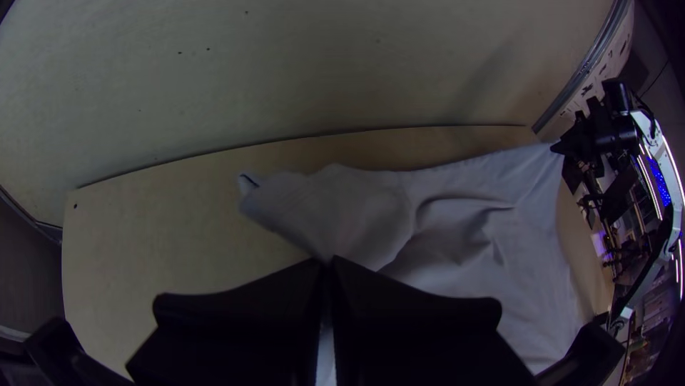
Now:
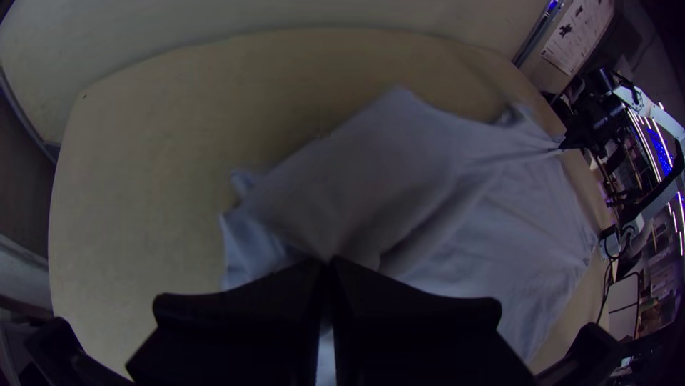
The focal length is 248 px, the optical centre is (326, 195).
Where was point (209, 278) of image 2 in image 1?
out of view
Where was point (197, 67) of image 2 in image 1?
[209, 202]
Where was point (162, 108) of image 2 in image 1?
[176, 270]
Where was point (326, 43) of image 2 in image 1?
[363, 161]
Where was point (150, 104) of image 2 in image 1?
[159, 257]
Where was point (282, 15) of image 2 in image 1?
[312, 114]
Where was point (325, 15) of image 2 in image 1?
[361, 111]
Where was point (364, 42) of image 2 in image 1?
[404, 154]
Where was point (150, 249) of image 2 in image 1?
out of view
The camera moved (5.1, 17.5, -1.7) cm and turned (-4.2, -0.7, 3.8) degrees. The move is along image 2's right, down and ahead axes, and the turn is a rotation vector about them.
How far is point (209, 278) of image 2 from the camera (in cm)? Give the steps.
Match in image 1: out of view, so can't triangulate
Depth by eye ≈ 16.8 cm
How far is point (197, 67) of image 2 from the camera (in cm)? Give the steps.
Match in image 1: (209, 202)
Lens distortion: too large to triangulate
Depth by eye ≈ 27.4 cm
